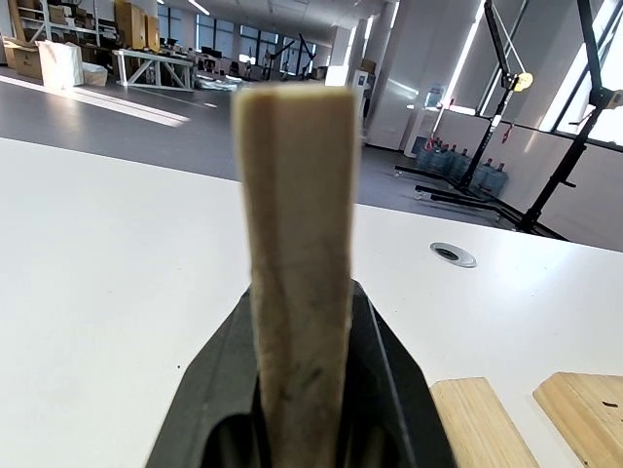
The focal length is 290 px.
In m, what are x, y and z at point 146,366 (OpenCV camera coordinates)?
(-0.091, 0.061, 0.164)

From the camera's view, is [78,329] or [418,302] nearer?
[78,329]

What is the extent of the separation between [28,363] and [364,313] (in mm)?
183

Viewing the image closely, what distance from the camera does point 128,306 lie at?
19.4 centimetres

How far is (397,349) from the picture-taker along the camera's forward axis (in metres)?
0.06

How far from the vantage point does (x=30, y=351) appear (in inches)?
6.12

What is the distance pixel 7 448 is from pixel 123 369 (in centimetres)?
5.3

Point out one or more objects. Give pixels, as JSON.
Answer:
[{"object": "crossbar", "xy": [297, 244]}]

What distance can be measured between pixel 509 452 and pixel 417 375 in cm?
13.5

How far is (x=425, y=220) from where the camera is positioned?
1.486 feet

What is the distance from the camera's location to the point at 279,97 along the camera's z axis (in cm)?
4.6

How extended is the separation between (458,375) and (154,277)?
0.23 m

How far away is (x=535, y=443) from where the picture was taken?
0.572 feet

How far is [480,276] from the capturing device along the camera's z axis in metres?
0.34

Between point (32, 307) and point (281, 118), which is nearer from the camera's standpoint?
point (281, 118)

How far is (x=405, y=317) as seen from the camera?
24.8 centimetres

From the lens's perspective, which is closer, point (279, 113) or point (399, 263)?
point (279, 113)

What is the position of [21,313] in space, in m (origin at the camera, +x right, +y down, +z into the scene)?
(-0.171, 0.034, 0.173)
